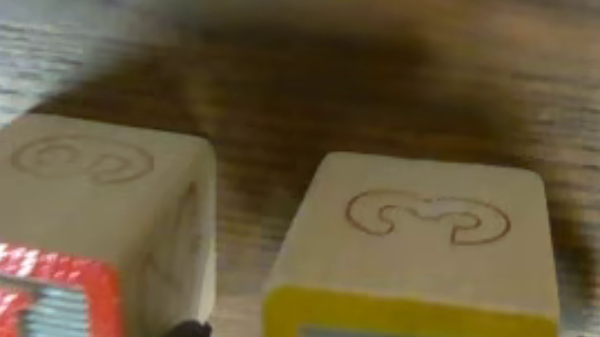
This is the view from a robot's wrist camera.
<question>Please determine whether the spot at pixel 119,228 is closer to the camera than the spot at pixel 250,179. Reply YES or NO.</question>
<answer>YES</answer>
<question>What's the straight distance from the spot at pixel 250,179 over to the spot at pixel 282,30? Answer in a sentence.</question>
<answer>From the spot at pixel 250,179 to the spot at pixel 282,30 it is 23 mm.</answer>
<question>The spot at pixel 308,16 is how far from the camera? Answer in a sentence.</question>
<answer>Looking through the camera, the spot at pixel 308,16 is about 91 mm away.</answer>
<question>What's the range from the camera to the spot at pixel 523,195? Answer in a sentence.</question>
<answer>From the lens, the spot at pixel 523,195 is about 89 mm away.</answer>
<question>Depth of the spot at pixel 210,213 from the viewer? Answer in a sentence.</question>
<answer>The spot at pixel 210,213 lies at roughly 105 mm from the camera.</answer>
